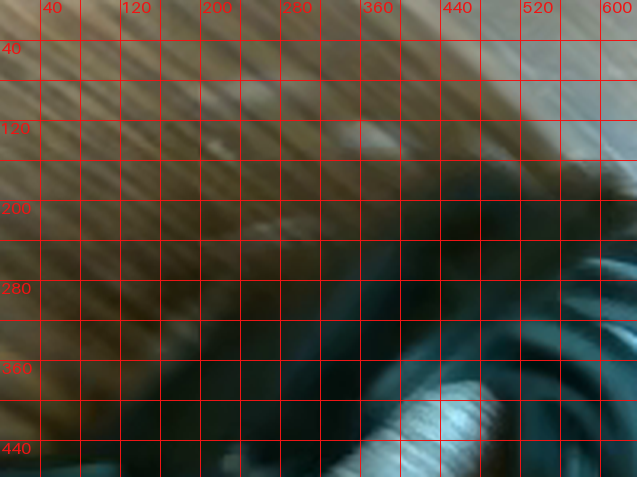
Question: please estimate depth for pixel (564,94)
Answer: 4.3 inches

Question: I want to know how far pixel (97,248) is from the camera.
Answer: 3.8 inches

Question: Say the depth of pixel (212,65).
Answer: 3.8 inches

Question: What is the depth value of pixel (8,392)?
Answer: 3.9 inches

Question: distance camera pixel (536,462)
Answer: 4.7 inches

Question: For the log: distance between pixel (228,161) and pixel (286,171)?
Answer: 0.2 inches

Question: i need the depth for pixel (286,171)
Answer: 4.0 inches

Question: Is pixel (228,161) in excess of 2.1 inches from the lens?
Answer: yes

